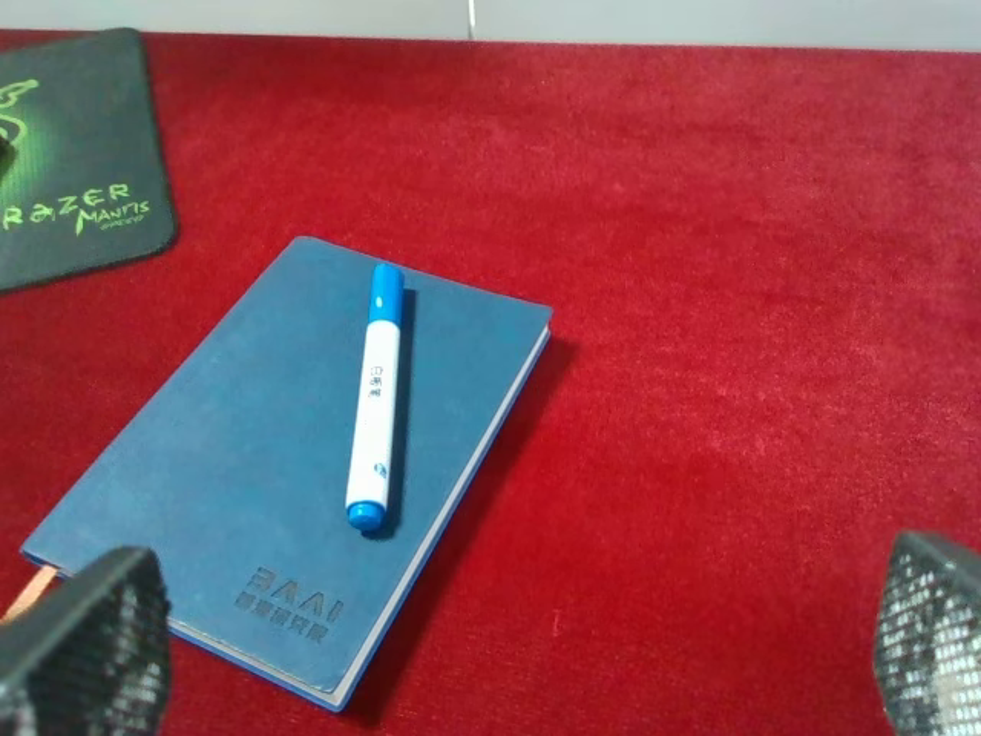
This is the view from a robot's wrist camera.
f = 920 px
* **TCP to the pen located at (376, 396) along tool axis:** 0.276m
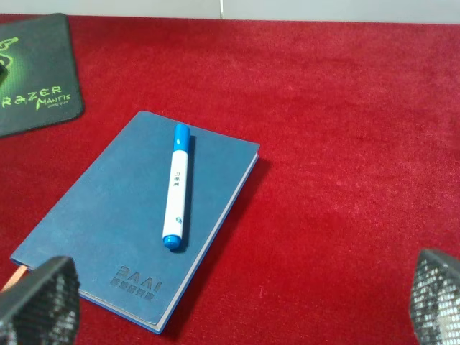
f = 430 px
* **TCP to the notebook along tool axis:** 0.266m
